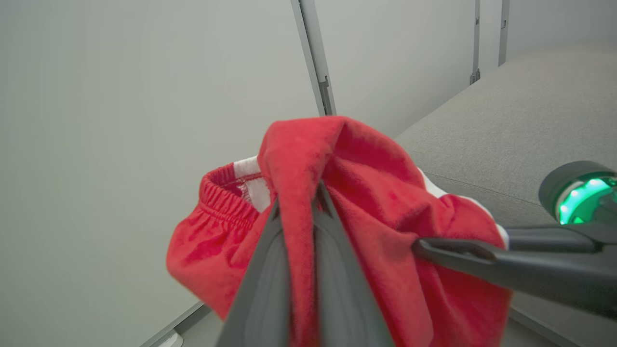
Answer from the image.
Operator: The spot at column 121, row 79 closer than the spot at column 455, row 243?
Robot: no
Operator: Which one is more in the foreground, the spot at column 467, row 71 or the spot at column 210, row 115?
Robot: the spot at column 210, row 115
Operator: Give the 3D distance separating the spot at column 467, row 71 and the spot at column 179, row 119. Answer in m.
Robot: around 1.525 metres
Operator: What distance is the spot at column 179, row 119 from the camera at? Answer in m.
Robot: around 0.533 metres
